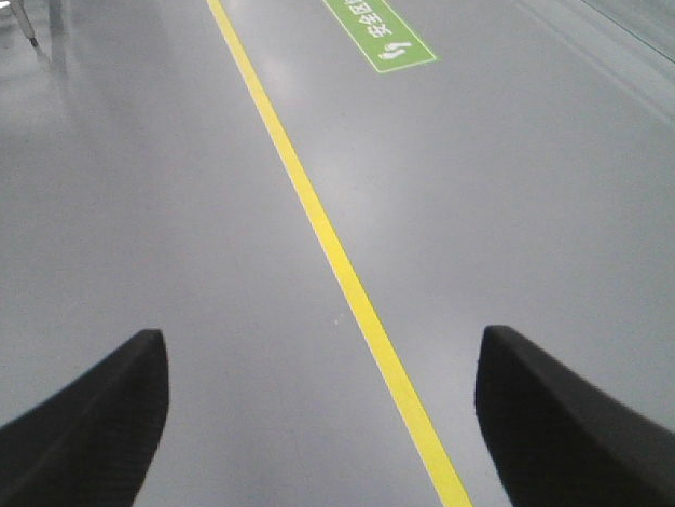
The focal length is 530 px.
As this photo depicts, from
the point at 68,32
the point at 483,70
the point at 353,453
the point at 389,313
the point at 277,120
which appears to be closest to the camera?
the point at 353,453

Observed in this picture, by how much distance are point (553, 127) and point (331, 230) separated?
33.76 inches

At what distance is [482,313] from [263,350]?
54.2 centimetres

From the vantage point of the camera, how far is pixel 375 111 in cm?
185.3

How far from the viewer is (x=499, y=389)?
98 mm

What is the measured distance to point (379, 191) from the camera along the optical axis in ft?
5.264

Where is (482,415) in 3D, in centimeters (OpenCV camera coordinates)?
(3.9, 4.3, 14.6)

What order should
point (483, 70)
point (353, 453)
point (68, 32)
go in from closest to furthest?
point (353, 453) → point (483, 70) → point (68, 32)

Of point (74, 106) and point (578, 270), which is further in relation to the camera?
point (74, 106)

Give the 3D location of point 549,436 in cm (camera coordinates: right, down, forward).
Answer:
(3.1, 2.6, 8.0)

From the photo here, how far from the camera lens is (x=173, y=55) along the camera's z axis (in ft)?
6.927

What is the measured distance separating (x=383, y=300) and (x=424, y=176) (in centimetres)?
48.0

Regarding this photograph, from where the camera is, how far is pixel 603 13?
2255mm

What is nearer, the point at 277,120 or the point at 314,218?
the point at 314,218

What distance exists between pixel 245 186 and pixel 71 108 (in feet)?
2.604

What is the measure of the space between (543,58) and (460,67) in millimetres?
326

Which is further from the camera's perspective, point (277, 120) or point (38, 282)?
point (277, 120)

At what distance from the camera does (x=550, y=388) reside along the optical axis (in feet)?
0.301

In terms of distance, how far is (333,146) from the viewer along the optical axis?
68.55 inches

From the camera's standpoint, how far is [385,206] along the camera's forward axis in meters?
1.565

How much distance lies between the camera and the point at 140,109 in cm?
188.6

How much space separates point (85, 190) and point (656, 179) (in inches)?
68.06

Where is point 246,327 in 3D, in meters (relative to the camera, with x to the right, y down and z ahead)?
(-0.224, 0.182, 1.319)
